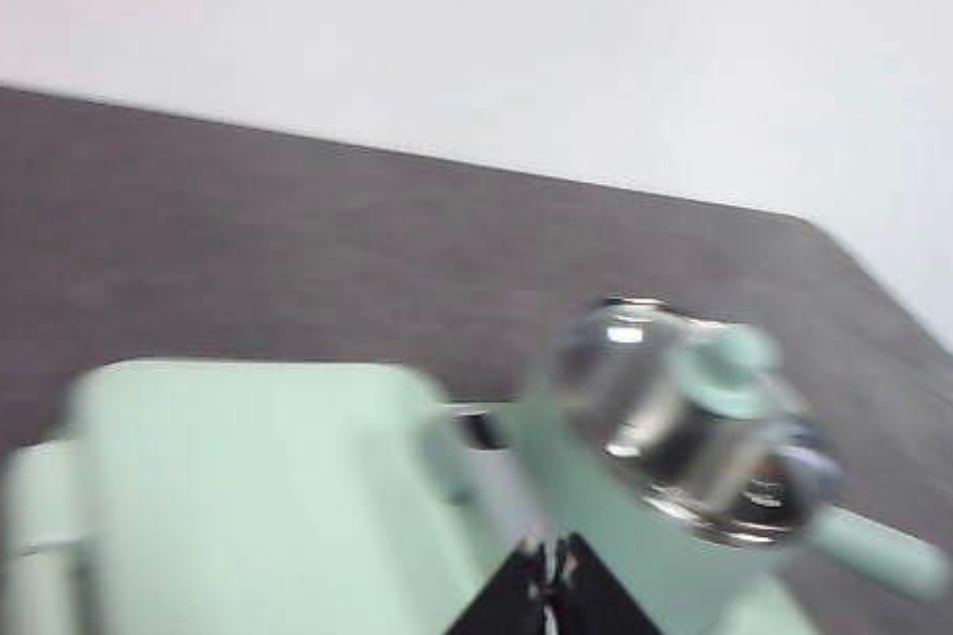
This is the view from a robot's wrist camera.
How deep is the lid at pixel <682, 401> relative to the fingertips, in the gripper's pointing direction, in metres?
It's 0.293 metres.
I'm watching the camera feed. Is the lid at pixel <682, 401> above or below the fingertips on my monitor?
In the photo, the lid at pixel <682, 401> is above the fingertips.
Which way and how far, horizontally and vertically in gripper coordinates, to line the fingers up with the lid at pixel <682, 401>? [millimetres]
You'd move 59 millimetres to the right and 108 millimetres down.
